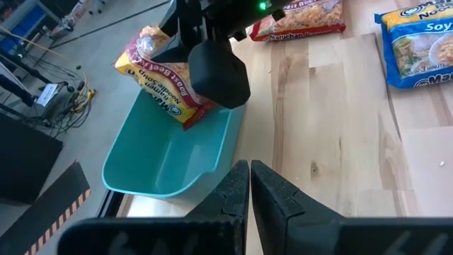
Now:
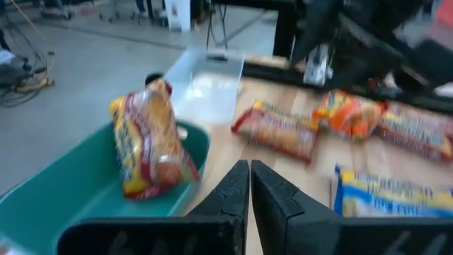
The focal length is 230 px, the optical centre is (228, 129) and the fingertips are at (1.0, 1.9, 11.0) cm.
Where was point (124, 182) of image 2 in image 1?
[176, 116]
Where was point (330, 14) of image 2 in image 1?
out of view
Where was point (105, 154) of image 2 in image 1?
[152, 107]
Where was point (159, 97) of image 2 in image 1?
[160, 37]
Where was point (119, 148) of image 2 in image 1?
[158, 95]
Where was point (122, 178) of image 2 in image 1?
[173, 114]
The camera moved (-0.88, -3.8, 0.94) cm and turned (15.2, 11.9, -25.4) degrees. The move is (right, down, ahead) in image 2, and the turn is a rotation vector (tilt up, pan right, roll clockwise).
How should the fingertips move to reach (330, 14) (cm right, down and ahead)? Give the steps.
Same point in image 1: out of view, so can't triangulate
Estimated depth ≈ 24.2 cm
Right of the camera = (x - centre x) · depth / focal length = (330 - 228) · 24.2 / 230 = 10.7 cm
Down from the camera = (y - centre y) · depth / focal length = (14 - 129) · 24.2 / 230 = -12.1 cm
From the fingertips = (right, down, depth) - fingertips = (10.7, -12.1, 24.2) - (1.0, 1.9, 11.0) = (9.7, -14.0, 13.2) cm
If I closed now, would that point be between the fingertips? no
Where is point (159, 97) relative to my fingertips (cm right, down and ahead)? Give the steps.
Same point in image 1: (160, 37)
Lens distortion: small
Corrected for the turn = (160, 37) rotated by (-15.2, -11.9, 25.4) degrees = (147, 67)
Disparity in y = 67 - 97 = -30 px
Pixels from centre = 67 - 129 = -62 px
Depth = (focal length · move down - pixels from centre · move ahead) / disparity = (230 · (-3.8) - (-62) · 0.94) / (-30) = (-874 - (-58.28)) / (-30) = -815.72 / (-30) = 27.2 cm
Right of the camera = (x - centre x) · depth / focal length = (159 - 228) · 27.2 / 230 = -8.2 cm
Down from the camera = (y - centre y) · depth / focal length = (97 - 129) · 27.2 / 230 = -3.8 cm
From the fingertips = (right, down, depth) - fingertips = (-8.2, -3.8, 27.2) - (1.0, 1.9, 11.0) = (-9.2, -5.7, 16.2) cm
If I closed now, would that point be between the fingertips? no
